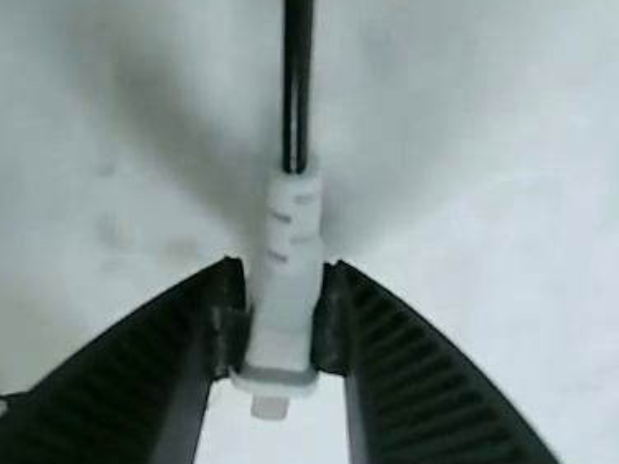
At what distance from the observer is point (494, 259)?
0.385 feet

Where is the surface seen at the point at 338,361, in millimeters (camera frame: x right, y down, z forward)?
(4, 20, 114)

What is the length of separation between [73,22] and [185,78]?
0.017 metres

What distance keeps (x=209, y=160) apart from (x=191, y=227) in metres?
0.016

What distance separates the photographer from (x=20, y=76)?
0.357 ft

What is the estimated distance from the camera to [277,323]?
0.399ft

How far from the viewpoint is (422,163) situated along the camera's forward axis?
0.348 feet

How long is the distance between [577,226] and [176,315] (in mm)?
61

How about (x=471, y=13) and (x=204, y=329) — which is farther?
(x=204, y=329)

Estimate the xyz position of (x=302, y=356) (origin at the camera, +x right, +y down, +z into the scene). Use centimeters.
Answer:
(-0.1, 2.0, 12.2)

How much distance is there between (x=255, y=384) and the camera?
0.402ft

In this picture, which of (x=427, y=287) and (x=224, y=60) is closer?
(x=224, y=60)

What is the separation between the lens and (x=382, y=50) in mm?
95

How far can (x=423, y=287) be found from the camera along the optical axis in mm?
125

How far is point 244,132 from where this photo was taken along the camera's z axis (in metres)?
0.108

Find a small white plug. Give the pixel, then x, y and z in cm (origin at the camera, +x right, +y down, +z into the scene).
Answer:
(287, 260), at (-0.3, 0.4, 11.6)

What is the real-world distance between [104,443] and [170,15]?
0.180ft
